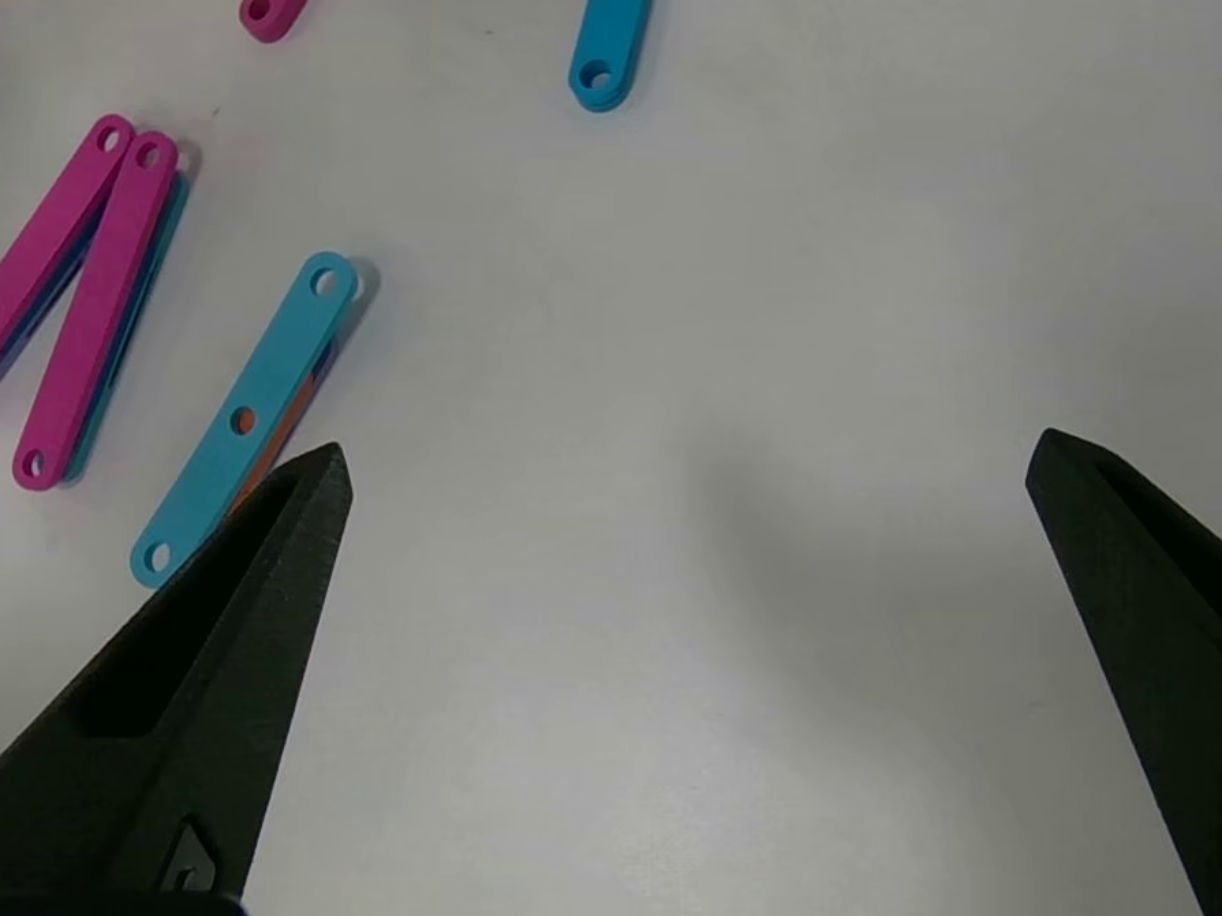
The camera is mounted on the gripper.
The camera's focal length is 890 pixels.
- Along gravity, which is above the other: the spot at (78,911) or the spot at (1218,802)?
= spot at (78,911)
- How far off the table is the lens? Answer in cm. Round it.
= 24
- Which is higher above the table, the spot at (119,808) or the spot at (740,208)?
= spot at (119,808)
